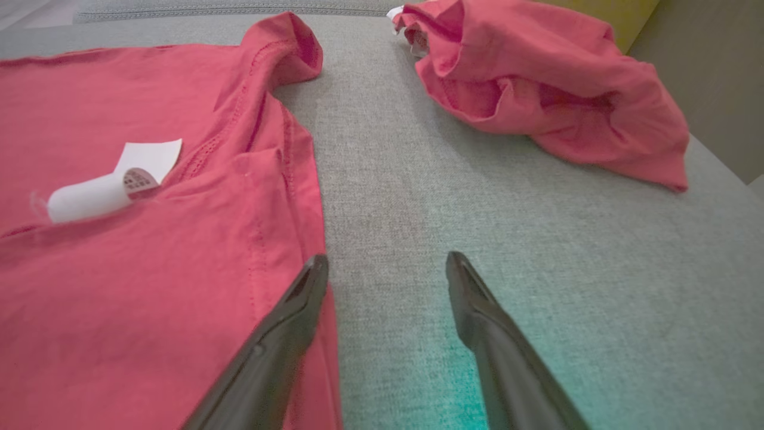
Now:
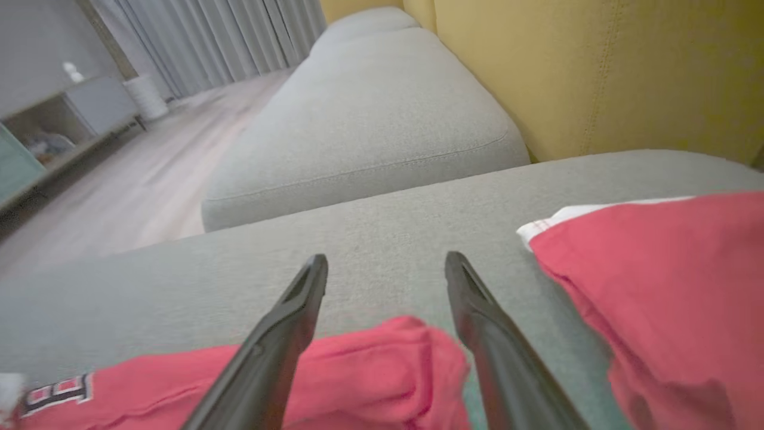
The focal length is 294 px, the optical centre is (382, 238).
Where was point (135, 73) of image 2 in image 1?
out of view
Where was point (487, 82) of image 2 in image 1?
out of view
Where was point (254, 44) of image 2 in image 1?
out of view
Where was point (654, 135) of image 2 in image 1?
hidden
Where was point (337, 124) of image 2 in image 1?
out of view
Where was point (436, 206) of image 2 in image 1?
[329, 16]
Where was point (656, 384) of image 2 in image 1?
[434, 28]
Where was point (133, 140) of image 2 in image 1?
out of view
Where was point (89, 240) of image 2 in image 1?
out of view
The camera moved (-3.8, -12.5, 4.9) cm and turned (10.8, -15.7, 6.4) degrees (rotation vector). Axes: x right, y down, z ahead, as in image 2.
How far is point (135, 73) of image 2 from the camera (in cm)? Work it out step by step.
Same point in image 1: out of view, so can't triangulate
Depth ≈ 258.2 cm
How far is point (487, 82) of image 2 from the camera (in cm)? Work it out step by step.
Same point in image 1: out of view, so can't triangulate
Depth ≈ 65.7 cm
